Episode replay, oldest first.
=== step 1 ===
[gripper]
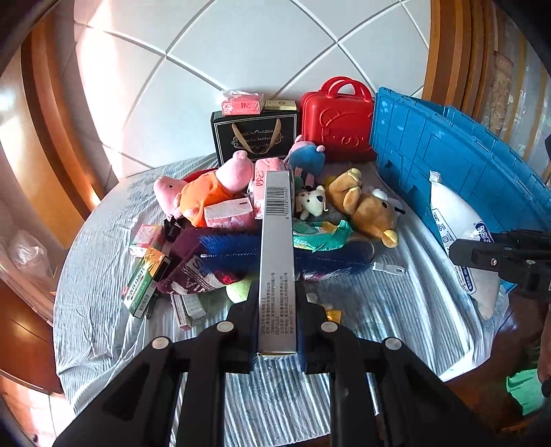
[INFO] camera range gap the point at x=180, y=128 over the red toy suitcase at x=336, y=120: 9 cm
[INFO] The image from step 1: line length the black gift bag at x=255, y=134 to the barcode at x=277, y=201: 58 cm
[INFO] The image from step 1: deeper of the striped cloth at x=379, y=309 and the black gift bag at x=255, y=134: the black gift bag
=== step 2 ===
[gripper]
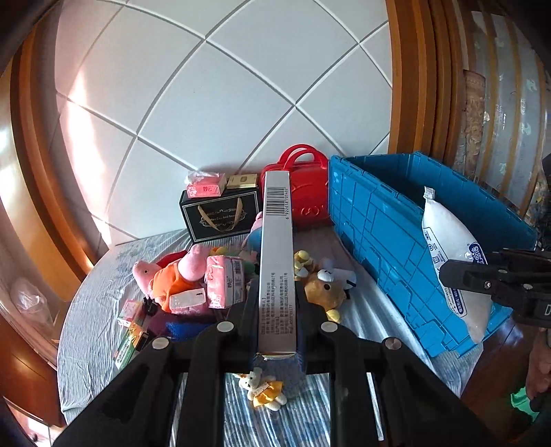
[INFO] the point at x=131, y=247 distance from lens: 78 cm
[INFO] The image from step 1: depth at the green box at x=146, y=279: 36 cm
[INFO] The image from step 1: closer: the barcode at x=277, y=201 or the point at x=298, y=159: the barcode at x=277, y=201
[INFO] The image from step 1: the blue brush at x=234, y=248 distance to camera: 34 cm
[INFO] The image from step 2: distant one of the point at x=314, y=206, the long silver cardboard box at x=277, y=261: the point at x=314, y=206
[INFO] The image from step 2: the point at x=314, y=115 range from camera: 73 cm
